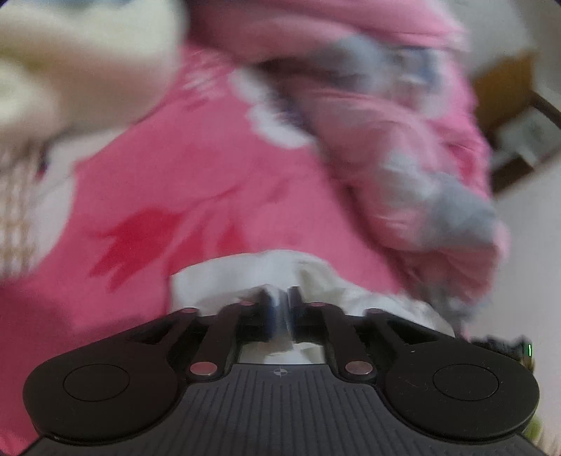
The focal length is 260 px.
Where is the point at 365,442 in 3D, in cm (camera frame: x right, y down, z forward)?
(1.6, 4.1, 3.6)

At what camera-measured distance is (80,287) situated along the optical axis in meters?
0.111

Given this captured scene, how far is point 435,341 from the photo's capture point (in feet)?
0.220

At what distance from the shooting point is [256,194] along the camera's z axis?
248 millimetres

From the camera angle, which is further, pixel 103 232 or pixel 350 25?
pixel 350 25

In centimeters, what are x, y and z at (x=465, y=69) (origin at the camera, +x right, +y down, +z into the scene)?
(149.8, -131.6, 141.6)

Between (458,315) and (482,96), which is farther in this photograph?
(482,96)

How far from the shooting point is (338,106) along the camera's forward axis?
0.340 m

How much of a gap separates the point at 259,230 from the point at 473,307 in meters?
0.413

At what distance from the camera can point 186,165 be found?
19.8 cm

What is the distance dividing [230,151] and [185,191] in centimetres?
7.8

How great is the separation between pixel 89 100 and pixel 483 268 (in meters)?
0.478

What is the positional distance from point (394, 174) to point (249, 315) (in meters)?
0.273

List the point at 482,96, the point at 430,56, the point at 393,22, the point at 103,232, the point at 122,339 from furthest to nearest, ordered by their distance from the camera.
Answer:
the point at 482,96
the point at 430,56
the point at 393,22
the point at 103,232
the point at 122,339

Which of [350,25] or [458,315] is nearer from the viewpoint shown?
[350,25]

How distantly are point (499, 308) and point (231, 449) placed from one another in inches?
71.43

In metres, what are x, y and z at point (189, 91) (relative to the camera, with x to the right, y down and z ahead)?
(-0.097, -0.148, 0.236)

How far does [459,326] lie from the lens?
398mm

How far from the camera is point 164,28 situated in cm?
13.6

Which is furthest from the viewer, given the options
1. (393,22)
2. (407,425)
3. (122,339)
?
(393,22)

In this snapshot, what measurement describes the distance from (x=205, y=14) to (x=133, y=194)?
0.288m

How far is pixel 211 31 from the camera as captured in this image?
0.280 m

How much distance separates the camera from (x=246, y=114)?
296mm
